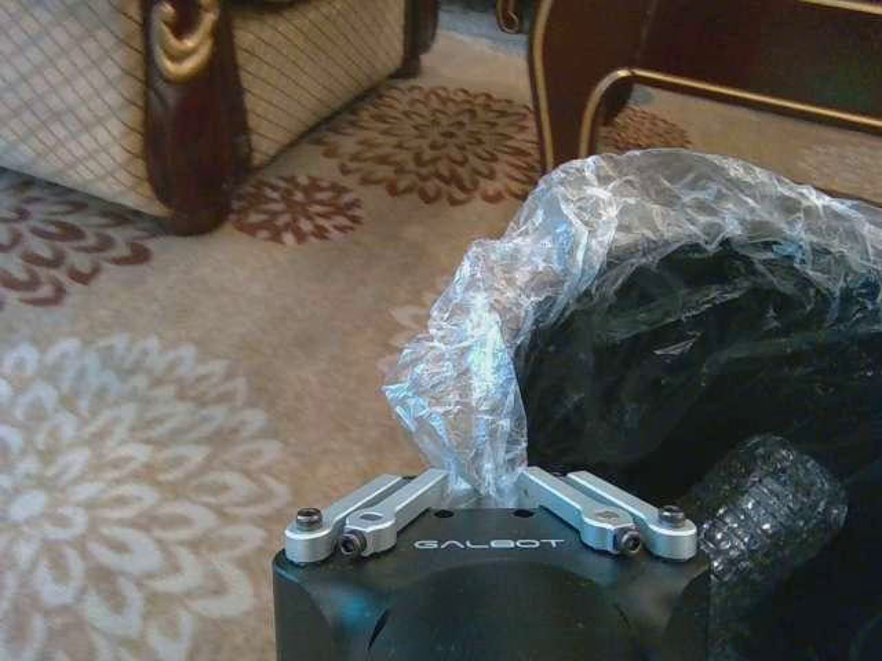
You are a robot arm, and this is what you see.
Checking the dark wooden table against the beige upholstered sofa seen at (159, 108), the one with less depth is the dark wooden table.
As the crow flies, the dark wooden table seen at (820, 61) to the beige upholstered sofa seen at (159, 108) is 28.9 in.
